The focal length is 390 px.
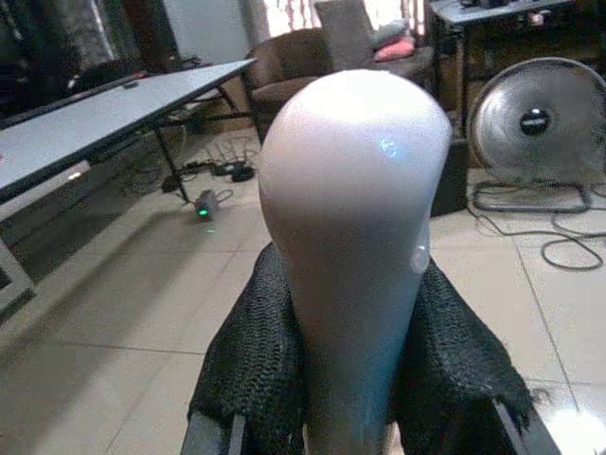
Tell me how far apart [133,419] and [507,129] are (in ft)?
4.620

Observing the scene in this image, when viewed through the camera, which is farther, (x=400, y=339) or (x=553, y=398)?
(x=553, y=398)

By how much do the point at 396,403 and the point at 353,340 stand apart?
22mm

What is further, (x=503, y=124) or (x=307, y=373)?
(x=503, y=124)

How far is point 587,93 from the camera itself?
1.203m

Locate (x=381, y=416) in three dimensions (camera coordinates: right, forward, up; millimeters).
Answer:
(14, 72, -35)

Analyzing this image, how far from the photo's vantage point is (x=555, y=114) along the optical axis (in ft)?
4.077

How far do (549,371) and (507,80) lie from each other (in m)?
0.941

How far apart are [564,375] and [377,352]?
0.998 meters

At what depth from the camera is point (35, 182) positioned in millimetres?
695

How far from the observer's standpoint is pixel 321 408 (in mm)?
71

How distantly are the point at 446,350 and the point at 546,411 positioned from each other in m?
0.936

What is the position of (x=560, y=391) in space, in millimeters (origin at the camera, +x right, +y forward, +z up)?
(535, 815, -343)

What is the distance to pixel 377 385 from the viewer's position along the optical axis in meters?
0.065

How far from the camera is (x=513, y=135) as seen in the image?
1300 mm

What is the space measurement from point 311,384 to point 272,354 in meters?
0.014

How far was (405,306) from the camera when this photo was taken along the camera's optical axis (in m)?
0.058

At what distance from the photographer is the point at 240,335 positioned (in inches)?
2.40

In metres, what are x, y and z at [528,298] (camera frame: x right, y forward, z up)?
(0.587, 1.017, -0.182)

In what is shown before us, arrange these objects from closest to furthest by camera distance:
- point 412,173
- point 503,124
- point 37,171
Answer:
point 412,173, point 37,171, point 503,124

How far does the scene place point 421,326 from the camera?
0.211 feet

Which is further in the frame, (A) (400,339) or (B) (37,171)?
(B) (37,171)

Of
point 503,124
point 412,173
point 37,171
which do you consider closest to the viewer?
point 412,173
